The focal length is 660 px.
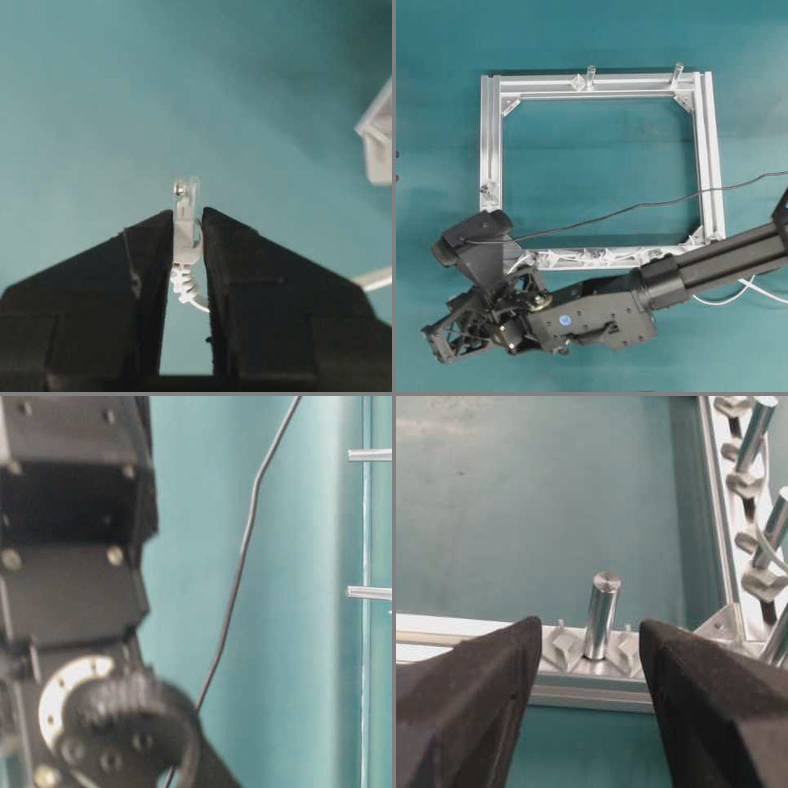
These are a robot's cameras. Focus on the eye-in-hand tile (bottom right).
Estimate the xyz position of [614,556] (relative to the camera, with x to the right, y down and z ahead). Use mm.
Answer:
(14, -21, 410)

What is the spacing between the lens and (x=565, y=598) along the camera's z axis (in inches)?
15.11

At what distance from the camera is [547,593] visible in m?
0.385

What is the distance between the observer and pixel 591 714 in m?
0.337

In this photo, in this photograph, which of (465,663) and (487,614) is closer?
(465,663)

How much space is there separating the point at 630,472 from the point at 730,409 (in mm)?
84

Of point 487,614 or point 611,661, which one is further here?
point 487,614

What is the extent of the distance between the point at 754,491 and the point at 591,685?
174mm

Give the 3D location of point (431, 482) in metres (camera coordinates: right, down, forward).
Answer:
(-0.107, -0.073, 0.435)

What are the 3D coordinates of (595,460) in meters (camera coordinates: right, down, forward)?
(0.003, -0.092, 0.467)

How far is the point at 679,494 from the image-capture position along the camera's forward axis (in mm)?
455

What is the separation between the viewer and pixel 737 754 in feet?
0.254

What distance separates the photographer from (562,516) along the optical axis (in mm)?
428

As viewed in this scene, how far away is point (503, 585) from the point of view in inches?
15.16

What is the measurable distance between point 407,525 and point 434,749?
352mm

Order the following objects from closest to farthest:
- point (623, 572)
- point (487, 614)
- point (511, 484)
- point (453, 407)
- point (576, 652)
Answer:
point (576, 652) < point (487, 614) < point (623, 572) < point (511, 484) < point (453, 407)

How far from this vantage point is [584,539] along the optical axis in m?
0.416

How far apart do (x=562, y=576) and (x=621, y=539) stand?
51mm

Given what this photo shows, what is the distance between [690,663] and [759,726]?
3.5cm

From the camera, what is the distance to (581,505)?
437 mm

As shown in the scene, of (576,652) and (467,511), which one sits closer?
(576,652)

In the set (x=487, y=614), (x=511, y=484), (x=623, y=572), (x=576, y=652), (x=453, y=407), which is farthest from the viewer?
(x=453, y=407)

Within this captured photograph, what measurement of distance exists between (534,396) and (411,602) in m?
0.218
